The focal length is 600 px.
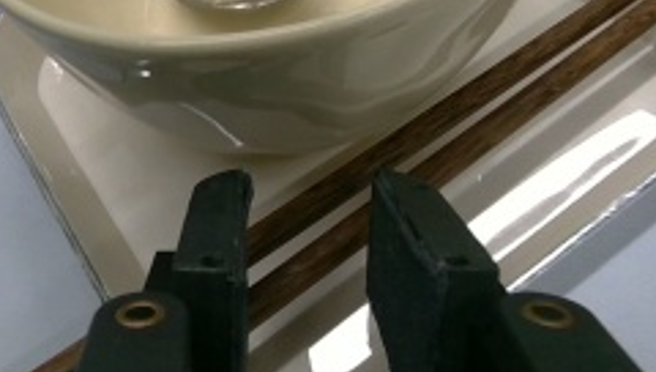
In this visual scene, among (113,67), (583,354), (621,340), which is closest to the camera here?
(583,354)

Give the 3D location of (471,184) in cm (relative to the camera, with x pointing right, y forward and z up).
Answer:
(3.2, 14.3, 0.0)

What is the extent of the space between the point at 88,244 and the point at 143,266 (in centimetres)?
1.4

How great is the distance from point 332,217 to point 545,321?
6.5 cm

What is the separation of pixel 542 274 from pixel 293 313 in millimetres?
54

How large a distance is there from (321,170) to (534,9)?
74 millimetres

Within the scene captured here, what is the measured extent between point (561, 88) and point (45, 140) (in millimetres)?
129

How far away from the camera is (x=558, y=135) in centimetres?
14.8

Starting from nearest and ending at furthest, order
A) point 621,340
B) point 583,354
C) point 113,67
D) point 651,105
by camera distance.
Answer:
point 583,354 → point 113,67 → point 621,340 → point 651,105

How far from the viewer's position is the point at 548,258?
0.394ft

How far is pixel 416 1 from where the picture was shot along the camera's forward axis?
8.2 centimetres

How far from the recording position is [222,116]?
4.06 inches

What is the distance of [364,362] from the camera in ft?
0.407

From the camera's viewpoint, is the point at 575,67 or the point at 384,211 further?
the point at 575,67

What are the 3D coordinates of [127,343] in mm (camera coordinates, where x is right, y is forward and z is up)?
(-22, 61, -17)

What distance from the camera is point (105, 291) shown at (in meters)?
0.119

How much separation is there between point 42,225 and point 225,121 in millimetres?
73

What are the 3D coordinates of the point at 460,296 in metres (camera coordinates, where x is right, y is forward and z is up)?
(0.016, 0.074, -0.013)

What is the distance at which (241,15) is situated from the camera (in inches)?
5.94

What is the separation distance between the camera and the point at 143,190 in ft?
0.485

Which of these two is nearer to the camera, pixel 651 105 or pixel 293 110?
pixel 293 110

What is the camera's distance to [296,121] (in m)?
0.108

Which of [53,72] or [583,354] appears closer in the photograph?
[583,354]
